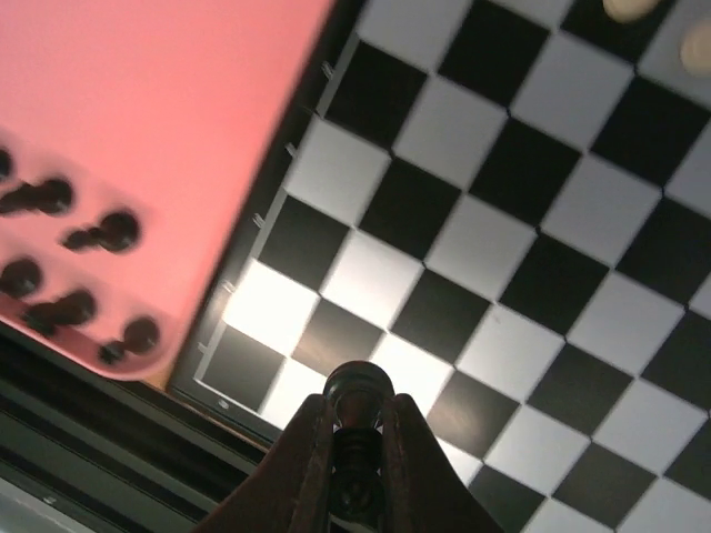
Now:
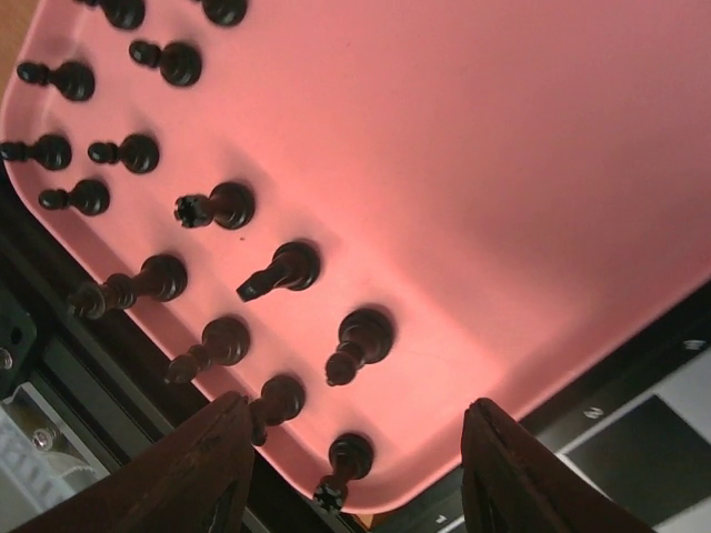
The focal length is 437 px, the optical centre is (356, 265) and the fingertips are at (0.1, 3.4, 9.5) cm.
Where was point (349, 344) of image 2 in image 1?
[105, 240]
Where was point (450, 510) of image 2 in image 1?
[205, 334]
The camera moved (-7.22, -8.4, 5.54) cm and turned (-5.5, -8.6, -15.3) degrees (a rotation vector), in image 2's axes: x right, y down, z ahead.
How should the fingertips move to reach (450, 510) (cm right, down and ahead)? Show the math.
In image 1: (205, 334)
Lens distortion: small
With the camera's turn undone = (205, 334) rotated by (5.5, 8.6, 15.3) degrees = (269, 258)
Disparity in y = 258 − 510 = -252 px
Pixels from centre = 258 − 265 = -7 px
Depth = (focal length × move down − pixels from centre × move ahead) / disparity = (437 × (-8.4) − (-7) × 5.54) / (-252) = (-3670.8 − (-38.78)) / (-252) = -3632.02 / (-252) = 14.4 cm
Right of the camera = (x − centre x) × depth / focal length = (450 − 356) × 14.4 / 437 = 3.1 cm
Down from the camera = (y − centre y) × depth / focal length = (510 − 265) × 14.4 / 437 = 8.1 cm
From the fingertips = (right, down, depth) − fingertips = (3.1, 8.1, 14.4) − (0.1, 3.4, 9.5) = (3.0, 4.7, 4.9) cm
Between the fingers? no
